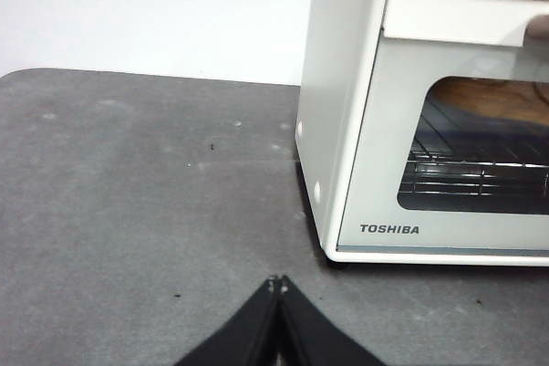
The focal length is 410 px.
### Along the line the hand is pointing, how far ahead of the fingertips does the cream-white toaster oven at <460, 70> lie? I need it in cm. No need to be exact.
13

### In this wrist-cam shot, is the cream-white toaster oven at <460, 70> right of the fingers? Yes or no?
Yes

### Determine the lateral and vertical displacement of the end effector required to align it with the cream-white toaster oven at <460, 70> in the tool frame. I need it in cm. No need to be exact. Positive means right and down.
[10, -6]

